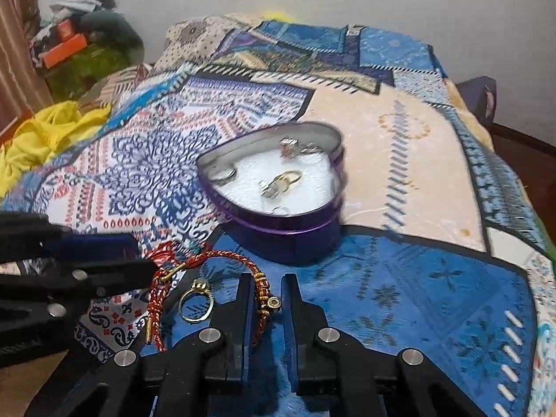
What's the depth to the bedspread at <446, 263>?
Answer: Approximately 12.3 cm
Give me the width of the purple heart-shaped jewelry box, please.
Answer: Approximately 7.1 cm
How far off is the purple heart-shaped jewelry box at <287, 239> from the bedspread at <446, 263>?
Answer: Approximately 9.0 cm
